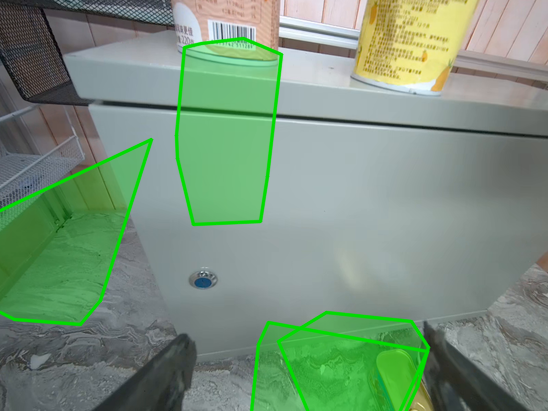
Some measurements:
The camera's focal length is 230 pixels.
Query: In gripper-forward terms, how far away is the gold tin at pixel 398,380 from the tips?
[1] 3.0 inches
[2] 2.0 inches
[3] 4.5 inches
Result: 3
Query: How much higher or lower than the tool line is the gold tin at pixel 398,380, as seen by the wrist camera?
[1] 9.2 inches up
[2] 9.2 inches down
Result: 2
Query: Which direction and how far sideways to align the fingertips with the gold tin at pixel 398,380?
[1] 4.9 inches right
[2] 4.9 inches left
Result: 1
